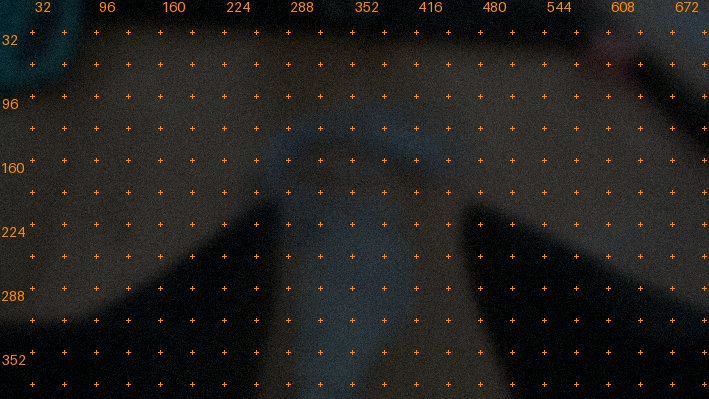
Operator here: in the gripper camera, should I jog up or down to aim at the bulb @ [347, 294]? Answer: Down
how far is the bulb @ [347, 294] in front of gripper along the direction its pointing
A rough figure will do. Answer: 128 mm
